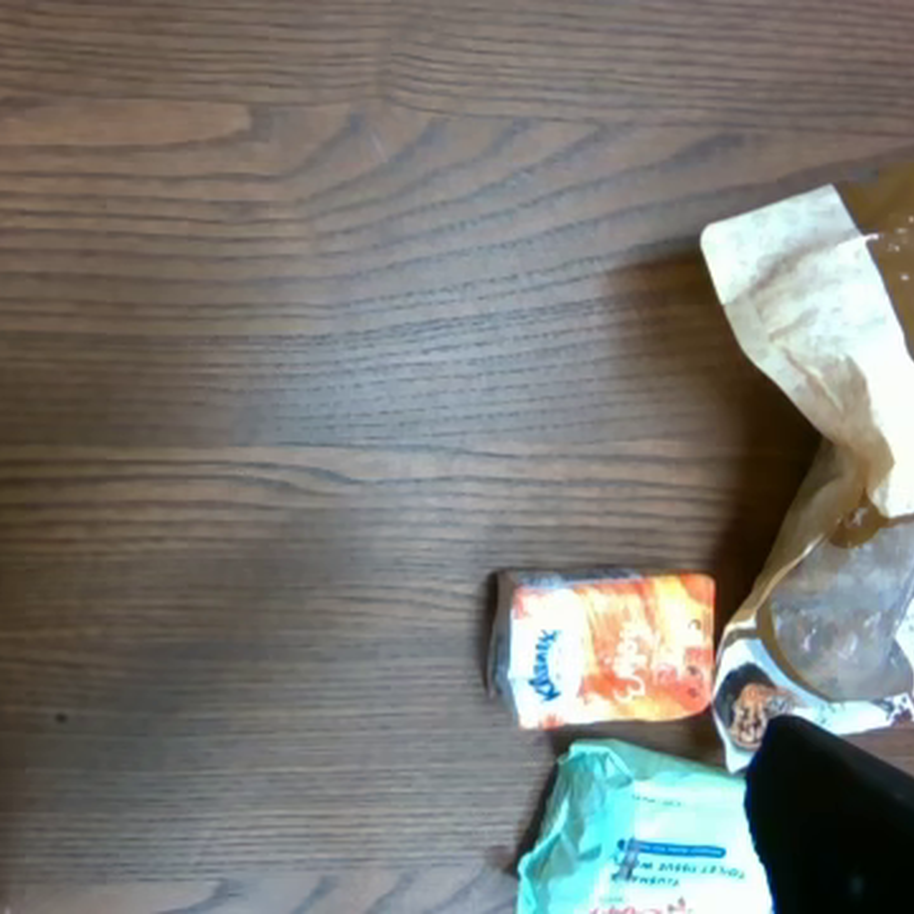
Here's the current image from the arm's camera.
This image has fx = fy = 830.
If a vertical crop line were drawn between the teal wipes pack and the tan Pantree pouch, which side, right or left, should you keep to retain the teal wipes pack?
left
In standard image coordinates, where y grows downward, which of the tan Pantree pouch or the teal wipes pack has the larger y value?
the teal wipes pack
In a mirrored, selfie-style preview of this shot, which way from the teal wipes pack is the tan Pantree pouch: left or right?
left
Scanning this photo from bottom to top, which do you reach first, the tan Pantree pouch or the teal wipes pack?
the teal wipes pack
